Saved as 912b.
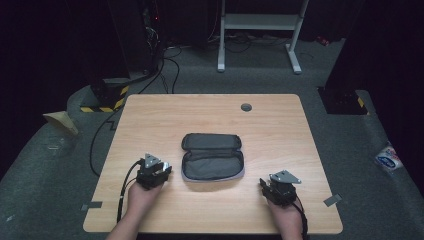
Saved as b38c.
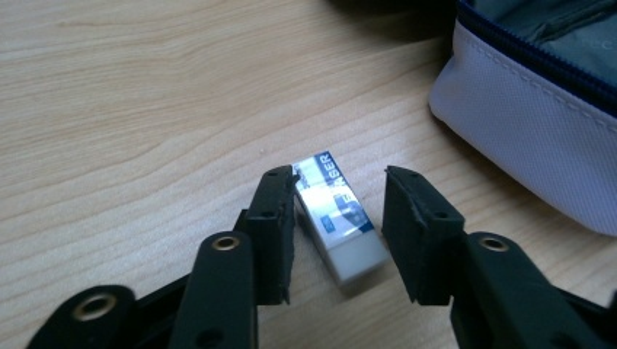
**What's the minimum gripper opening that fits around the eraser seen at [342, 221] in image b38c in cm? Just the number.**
1.7

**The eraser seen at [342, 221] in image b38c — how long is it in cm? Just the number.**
4.0

